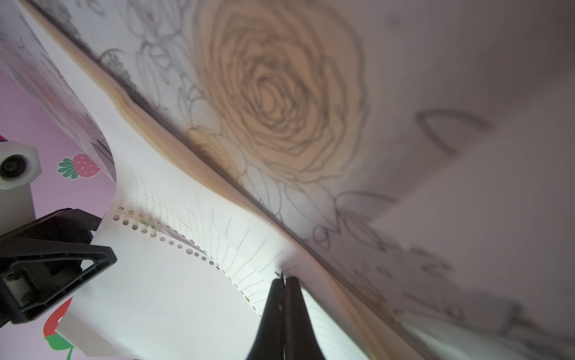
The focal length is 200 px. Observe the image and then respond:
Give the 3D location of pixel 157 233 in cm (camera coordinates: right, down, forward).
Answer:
(-11.1, 4.7, 17.7)

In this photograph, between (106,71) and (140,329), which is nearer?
(106,71)

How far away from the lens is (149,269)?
0.183 metres

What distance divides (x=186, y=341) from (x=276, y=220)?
202 millimetres

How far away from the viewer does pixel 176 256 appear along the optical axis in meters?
0.179

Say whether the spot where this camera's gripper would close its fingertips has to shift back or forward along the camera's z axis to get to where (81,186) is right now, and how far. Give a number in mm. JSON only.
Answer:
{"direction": "forward", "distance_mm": 497}

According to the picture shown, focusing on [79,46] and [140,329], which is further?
[140,329]

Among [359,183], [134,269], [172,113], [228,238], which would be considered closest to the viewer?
[359,183]

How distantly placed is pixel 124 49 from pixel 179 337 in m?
0.235

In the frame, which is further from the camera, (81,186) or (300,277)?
(81,186)

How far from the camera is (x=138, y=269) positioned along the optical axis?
0.184 meters

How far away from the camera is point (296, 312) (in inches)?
2.83

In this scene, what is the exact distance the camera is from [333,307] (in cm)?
8.6

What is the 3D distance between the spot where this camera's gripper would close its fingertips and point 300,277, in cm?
1.1

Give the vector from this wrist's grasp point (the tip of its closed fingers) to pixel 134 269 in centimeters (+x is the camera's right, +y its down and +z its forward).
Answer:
(-13.8, 2.9, 8.9)

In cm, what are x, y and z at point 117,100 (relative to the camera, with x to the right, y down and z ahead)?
(-5.9, -2.5, 7.2)

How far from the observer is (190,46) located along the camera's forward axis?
0.158 feet

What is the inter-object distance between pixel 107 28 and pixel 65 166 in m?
0.772

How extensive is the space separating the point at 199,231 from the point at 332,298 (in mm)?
96

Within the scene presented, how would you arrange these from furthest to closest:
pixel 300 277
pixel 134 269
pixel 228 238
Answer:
pixel 134 269, pixel 228 238, pixel 300 277

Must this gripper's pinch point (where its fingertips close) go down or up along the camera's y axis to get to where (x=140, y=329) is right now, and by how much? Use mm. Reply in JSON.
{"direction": "down", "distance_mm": 88}

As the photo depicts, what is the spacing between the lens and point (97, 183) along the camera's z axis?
0.612m

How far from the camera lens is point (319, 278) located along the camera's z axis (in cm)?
8.3

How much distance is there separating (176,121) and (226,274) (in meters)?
0.122

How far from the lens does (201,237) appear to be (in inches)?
5.60

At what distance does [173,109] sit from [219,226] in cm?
6.6

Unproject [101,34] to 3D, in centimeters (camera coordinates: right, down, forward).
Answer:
(-5.6, -4.1, 6.2)
